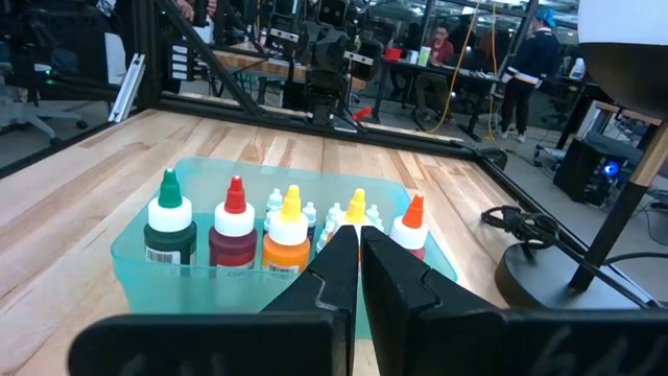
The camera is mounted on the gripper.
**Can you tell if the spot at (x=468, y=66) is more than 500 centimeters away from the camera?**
nope

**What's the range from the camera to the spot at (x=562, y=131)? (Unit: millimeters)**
~3946 millimeters

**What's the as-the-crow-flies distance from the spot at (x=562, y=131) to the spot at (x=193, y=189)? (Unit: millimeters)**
~4622 millimeters

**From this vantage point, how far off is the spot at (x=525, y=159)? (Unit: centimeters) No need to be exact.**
~358 centimeters

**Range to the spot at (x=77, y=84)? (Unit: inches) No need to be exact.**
~30 inches

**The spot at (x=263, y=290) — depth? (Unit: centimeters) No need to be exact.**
~22 centimeters

